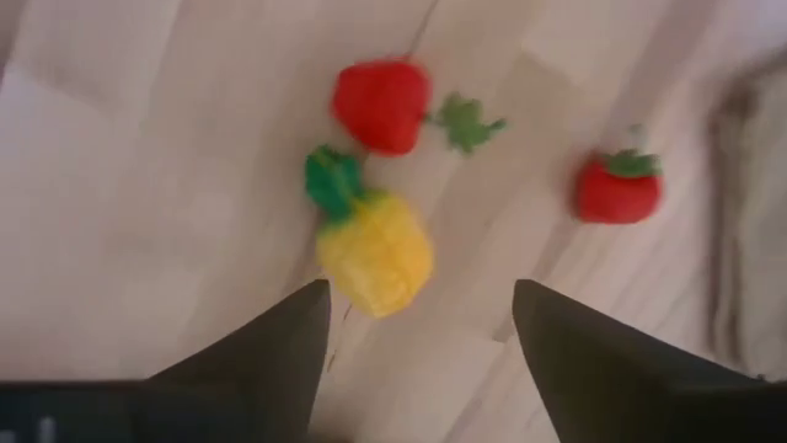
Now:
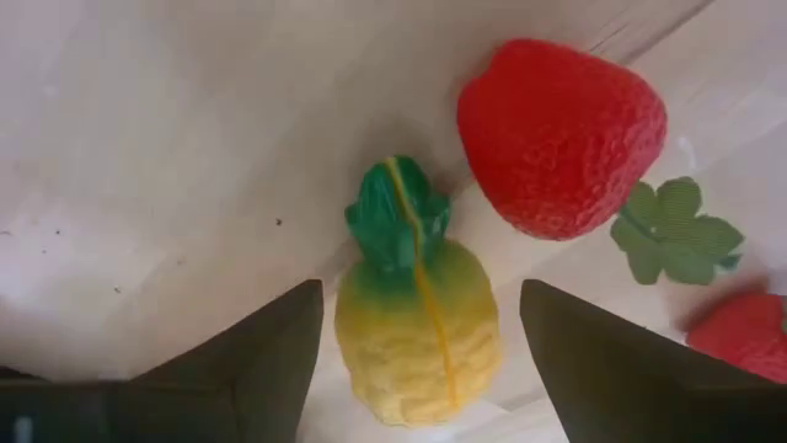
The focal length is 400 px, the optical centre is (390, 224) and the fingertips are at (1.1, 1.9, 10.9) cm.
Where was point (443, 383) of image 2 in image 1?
[388, 257]
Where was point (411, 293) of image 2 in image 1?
[352, 213]
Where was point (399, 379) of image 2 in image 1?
[360, 265]
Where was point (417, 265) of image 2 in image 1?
[351, 197]
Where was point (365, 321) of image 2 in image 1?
[328, 240]
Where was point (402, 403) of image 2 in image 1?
[370, 283]
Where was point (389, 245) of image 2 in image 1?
[329, 191]
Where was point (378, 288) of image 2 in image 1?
[332, 219]
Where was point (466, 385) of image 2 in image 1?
[406, 256]
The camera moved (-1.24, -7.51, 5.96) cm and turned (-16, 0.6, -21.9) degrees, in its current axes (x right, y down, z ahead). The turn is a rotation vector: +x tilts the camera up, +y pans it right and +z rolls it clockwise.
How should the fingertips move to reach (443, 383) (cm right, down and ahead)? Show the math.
Same point in image 1: (388, 257)
Lens distortion: small
Without the rotation = (388, 257) rotated by (16, -0.6, 21.9) degrees = (393, 143)
Parallax in y = 143 - 383 = -240 px
Pixels from centre = 143 - 224 = -81 px
Depth = (focal length * move down - pixels from centre * move ahead) / parallax = (400 * (-7.51) - (-81) * 5.96) / (-240) = (-3004 - (-482.76)) / (-240) = -2521.24 / (-240) = 10.5 cm
Right of the camera = (x - centre x) * depth / focal length = (443 - 390) * 10.5 / 400 = 1.4 cm
Down from the camera = (y - centre y) * depth / focal length = (383 - 224) * 10.5 / 400 = 4.2 cm
Offset = (right, down, depth) - fingertips = (1.4, 4.2, 10.5) - (1.1, 1.9, 10.9) = (0.3, 2.3, -0.4) cm
Would the fingertips close on that exact spot? no
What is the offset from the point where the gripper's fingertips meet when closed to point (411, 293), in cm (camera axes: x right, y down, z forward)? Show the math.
Same point in image 1: (352, 213)
Lens distortion: small
Without the rotation = (352, 213) rotated by (16, -0.6, 21.9) degrees = (375, 85)
Parallax in y = 85 - 293 = -208 px
Pixels from centre = 85 - 224 = -139 px
Depth = (focal length * move down - pixels from centre * move ahead) / parallax = (400 * (-7.51) - (-139) * 5.96) / (-208) = (-3004 - (-828.44)) / (-208) = -2175.56 / (-208) = 10.5 cm
Right of the camera = (x - centre x) * depth / focal length = (411 - 390) * 10.5 / 400 = 0.6 cm
Down from the camera = (y - centre y) * depth / focal length = (293 - 224) * 10.5 / 400 = 1.8 cm
Offset = (right, down, depth) - fingertips = (0.6, 1.8, 10.5) - (1.1, 1.9, 10.9) = (-0.5, -0.1, -0.4) cm
Would the fingertips close on that exact spot? yes
